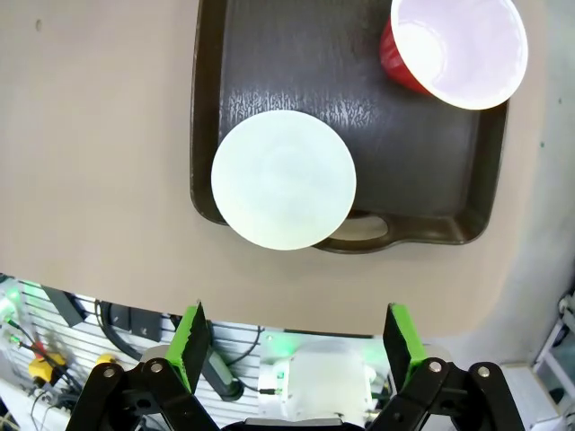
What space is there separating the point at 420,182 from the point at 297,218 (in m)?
0.131

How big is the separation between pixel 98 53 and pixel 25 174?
0.189 meters

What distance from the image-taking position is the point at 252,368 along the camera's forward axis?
583 mm

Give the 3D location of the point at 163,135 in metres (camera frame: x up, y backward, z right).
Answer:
(0.086, -0.297, -0.126)

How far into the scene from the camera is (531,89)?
0.254m

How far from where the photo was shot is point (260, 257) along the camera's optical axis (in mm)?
337

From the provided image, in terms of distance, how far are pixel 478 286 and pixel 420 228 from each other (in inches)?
4.81

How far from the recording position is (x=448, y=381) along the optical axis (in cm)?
8.9

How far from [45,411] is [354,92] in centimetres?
107.3

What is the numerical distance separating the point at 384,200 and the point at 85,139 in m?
0.323

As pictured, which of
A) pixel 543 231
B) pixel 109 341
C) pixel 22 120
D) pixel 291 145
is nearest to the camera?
pixel 291 145

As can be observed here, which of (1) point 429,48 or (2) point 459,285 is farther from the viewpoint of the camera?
(2) point 459,285

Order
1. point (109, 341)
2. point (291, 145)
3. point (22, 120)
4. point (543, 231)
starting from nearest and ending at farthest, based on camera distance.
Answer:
point (291, 145)
point (22, 120)
point (109, 341)
point (543, 231)

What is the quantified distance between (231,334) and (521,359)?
1939 millimetres

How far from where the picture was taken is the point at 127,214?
328 mm

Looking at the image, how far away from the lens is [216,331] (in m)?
0.558

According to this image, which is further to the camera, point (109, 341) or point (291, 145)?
point (109, 341)

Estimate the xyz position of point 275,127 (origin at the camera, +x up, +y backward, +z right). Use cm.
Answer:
(7.0, -23.3, -1.2)

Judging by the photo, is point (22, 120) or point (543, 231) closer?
point (22, 120)

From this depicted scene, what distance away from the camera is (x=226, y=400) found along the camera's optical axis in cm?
55.3

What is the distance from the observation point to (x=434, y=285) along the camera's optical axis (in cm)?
33.9

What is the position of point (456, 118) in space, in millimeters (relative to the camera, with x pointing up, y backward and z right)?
(99, -274, 157)

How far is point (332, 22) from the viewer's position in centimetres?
25.1
